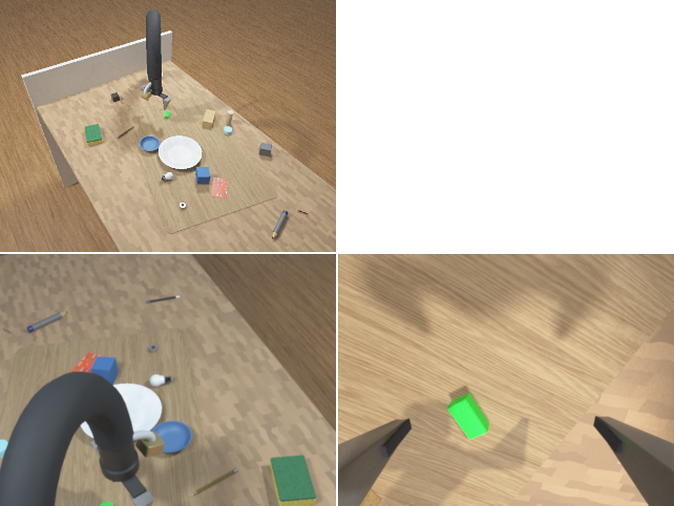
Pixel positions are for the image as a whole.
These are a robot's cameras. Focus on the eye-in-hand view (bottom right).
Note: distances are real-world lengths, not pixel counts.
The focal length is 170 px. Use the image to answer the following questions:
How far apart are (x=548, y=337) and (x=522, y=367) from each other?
3.4cm

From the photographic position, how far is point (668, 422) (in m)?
0.173

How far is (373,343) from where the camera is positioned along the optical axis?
14.9cm

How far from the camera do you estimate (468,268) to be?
127 millimetres

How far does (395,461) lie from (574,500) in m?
0.225

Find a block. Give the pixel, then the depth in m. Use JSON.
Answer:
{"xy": [469, 416], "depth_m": 0.155}

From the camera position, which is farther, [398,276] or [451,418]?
[451,418]

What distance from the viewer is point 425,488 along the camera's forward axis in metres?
0.212

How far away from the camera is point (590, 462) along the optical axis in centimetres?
19.4

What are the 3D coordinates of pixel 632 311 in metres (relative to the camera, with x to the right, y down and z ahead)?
(0.100, -0.054, 0.135)

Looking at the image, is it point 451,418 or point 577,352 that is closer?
point 577,352

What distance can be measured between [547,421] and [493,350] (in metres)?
0.090

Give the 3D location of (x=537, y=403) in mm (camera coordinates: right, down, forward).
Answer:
(30, 23, 166)

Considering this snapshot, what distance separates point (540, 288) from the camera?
131mm

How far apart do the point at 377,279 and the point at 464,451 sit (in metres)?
0.176

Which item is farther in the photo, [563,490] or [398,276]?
[563,490]

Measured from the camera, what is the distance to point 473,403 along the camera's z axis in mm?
160

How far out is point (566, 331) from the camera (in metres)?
0.142
